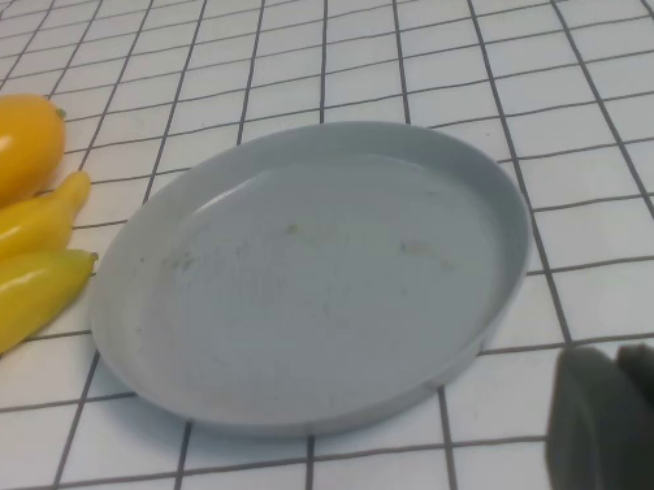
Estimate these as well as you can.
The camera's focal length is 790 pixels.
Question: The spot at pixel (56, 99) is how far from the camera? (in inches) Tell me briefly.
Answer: Looks like 21.8 in.

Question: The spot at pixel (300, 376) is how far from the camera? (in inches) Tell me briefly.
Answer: Looks like 12.4 in.

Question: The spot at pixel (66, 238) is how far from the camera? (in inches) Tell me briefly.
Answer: Looks like 16.2 in.

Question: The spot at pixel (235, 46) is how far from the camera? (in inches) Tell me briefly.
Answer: Looks like 22.0 in.

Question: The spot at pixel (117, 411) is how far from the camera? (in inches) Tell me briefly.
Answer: Looks like 12.8 in.

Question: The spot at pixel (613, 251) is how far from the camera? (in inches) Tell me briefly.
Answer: Looks like 13.3 in.

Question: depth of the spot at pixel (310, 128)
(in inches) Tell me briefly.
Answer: 16.7 in.

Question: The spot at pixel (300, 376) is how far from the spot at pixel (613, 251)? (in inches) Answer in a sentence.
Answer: I get 5.6 in.

